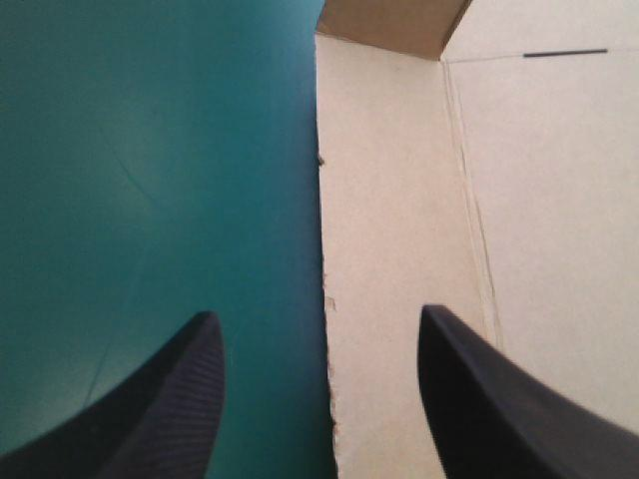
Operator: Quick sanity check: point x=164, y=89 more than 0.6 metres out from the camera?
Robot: nope
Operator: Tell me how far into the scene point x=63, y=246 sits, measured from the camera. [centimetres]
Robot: ~31.3 centimetres
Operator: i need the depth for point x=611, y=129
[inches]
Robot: ~12.9 inches
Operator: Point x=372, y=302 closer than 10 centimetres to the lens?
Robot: nope
